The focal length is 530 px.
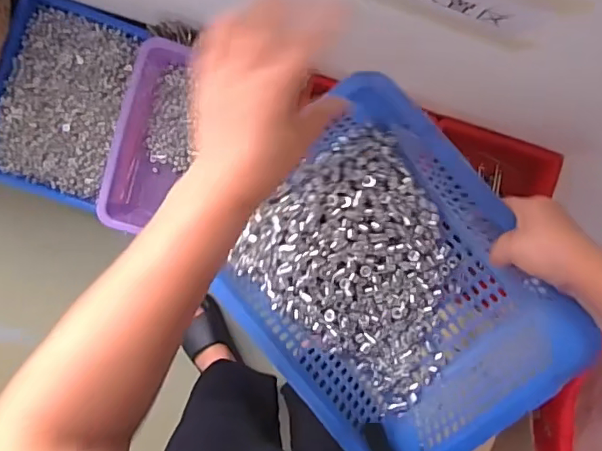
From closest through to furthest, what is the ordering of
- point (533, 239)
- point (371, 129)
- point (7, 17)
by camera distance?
point (533, 239) < point (371, 129) < point (7, 17)

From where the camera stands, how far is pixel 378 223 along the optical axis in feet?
1.880

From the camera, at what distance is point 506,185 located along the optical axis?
124.4cm

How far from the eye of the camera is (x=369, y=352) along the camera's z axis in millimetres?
603

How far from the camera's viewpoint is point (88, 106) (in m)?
1.172

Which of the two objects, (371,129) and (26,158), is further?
(26,158)

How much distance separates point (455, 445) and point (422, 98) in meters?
0.796

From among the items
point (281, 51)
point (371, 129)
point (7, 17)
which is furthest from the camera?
point (7, 17)

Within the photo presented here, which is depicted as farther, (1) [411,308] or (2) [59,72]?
(2) [59,72]

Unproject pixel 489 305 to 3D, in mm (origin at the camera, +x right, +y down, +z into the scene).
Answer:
(216, 91, 588)

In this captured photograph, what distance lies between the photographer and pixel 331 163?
563 mm

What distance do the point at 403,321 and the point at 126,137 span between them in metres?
0.669

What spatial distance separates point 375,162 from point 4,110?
91.2 cm

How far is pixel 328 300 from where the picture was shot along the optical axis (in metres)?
0.582

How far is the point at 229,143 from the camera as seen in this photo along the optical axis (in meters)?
0.377

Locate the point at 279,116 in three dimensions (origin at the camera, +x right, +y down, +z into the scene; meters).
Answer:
(-0.013, -0.076, 0.379)

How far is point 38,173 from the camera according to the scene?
3.886 feet

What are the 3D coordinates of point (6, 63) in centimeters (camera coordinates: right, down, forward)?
(-58.4, -32.5, 115.3)

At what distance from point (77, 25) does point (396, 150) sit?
0.872m

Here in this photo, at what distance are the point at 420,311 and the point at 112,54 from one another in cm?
88.9

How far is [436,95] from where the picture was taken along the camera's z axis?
111.4cm

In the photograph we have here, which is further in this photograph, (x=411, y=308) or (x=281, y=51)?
(x=411, y=308)

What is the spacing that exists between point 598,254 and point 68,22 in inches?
44.07
